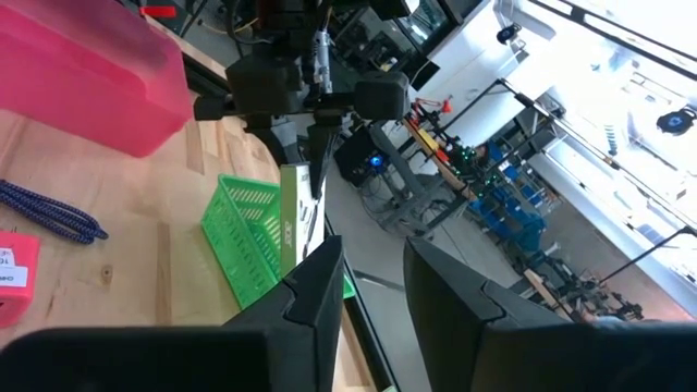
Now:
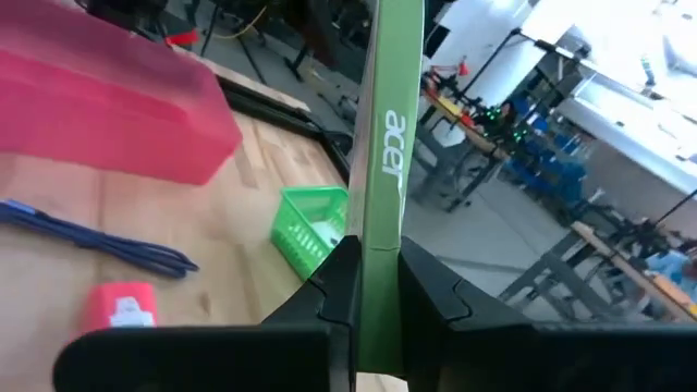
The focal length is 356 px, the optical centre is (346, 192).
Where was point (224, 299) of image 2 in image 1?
[131, 277]
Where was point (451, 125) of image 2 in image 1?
[426, 158]
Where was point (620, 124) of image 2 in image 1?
[582, 186]
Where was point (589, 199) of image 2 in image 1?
[545, 252]
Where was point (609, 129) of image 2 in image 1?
[572, 188]
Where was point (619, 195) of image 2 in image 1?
[572, 252]
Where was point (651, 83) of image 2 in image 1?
[613, 152]
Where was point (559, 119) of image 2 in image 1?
[528, 171]
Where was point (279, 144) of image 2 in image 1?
[240, 136]
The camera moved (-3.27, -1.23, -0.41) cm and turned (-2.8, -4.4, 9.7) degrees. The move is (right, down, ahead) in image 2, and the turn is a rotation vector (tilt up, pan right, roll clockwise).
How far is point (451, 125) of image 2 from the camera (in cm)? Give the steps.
Match in image 1: (426, 158)
Lens distortion: small
Corrected for the turn = (426, 158) rotated by (2.8, 4.4, -9.7) degrees = (447, 124)
Shift in x = 447 - 451 = -4 px, too small to triangulate
Depth by eye: about 335.7 cm
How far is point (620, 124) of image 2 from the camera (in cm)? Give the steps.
Match in image 1: (582, 186)
Lens distortion: small
Corrected for the turn = (582, 186) rotated by (2.8, 4.4, -9.7) degrees = (618, 123)
Shift in x = 618 - 620 = -2 px, too small to triangulate
Depth by eye: about 406.6 cm
